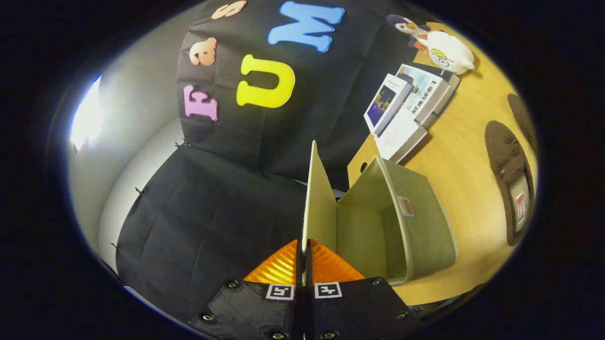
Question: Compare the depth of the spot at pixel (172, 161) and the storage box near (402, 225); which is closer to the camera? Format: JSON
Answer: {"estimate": "storage box near (402, 225)"}

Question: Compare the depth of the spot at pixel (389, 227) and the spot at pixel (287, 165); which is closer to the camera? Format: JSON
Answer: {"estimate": "spot at pixel (389, 227)"}

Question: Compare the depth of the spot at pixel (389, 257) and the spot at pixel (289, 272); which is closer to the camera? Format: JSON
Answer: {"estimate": "spot at pixel (289, 272)"}

